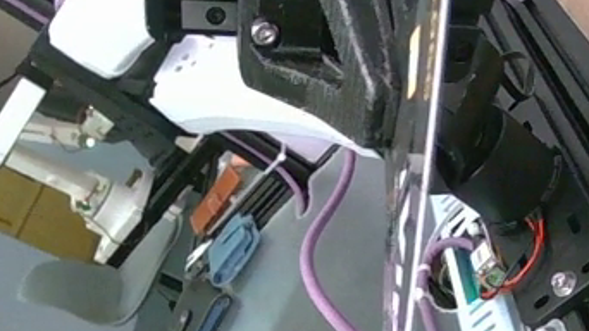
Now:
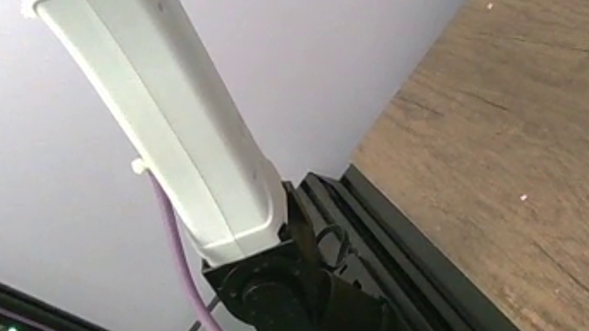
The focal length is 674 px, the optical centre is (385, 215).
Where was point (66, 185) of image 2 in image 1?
out of view
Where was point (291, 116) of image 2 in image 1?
out of view
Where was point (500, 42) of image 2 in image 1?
out of view
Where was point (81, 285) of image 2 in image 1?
hidden
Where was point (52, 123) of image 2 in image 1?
out of view
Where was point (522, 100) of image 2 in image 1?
out of view
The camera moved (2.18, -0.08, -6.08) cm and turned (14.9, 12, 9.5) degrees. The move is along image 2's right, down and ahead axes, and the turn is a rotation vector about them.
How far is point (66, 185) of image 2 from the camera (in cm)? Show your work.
Match in image 1: out of view, so can't triangulate
Estimated depth: about 68.0 cm
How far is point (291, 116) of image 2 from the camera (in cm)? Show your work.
Match in image 1: out of view, so can't triangulate
Estimated depth: about 74.6 cm
